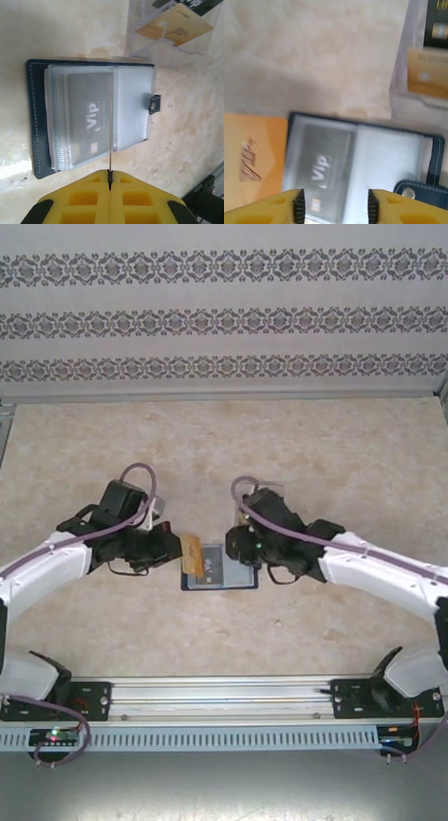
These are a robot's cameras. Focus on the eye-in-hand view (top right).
Q1. From the fingertips, how far forward (along the gripper axis) is the orange card near <247, 161>? Use metres.
A1. ~0.067 m

Q2. Quick sanity check: is the holder near <392, 169> closer than 0.07 m to the end effector tips? Reply YES or NO.
A2. NO

Q3. Which way should the end effector shift to line up with the orange card near <247, 161>, left or right?
A3. left

